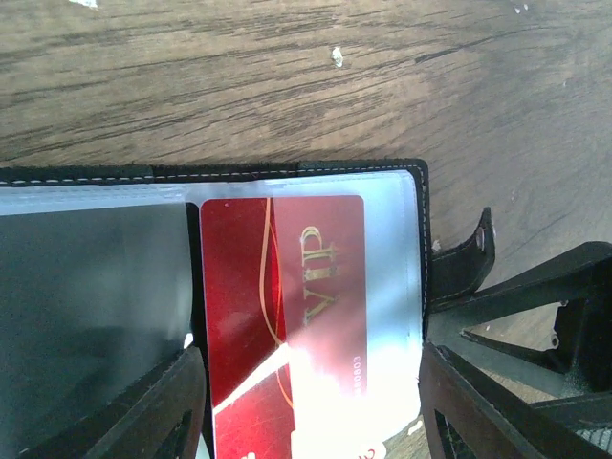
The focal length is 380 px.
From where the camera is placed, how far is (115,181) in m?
0.090

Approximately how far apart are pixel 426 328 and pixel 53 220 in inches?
4.99

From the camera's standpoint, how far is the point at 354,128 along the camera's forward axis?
134 millimetres

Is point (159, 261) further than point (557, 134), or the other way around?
point (557, 134)

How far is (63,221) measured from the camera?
0.260 ft

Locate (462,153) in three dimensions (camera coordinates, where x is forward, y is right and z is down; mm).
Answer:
(167, 68, -35)

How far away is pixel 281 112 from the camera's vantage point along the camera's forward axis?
11.8 cm

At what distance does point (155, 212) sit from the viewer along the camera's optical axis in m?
0.089

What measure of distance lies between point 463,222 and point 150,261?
13.5 centimetres

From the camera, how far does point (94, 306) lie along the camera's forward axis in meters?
0.082

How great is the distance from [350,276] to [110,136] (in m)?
0.079

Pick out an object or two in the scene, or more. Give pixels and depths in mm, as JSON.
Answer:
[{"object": "black card holder", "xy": [287, 172], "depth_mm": 115}, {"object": "red VIP card", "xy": [277, 287], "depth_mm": 106}]

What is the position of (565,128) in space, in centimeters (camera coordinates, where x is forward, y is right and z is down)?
(21.6, 14.9, -6.1)

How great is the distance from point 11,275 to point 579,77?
28.4 centimetres

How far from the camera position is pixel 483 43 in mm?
171

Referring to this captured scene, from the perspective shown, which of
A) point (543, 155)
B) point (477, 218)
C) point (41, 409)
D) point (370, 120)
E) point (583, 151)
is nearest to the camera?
point (41, 409)

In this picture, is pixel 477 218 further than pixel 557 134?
No

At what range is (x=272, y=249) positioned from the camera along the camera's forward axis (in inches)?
4.11
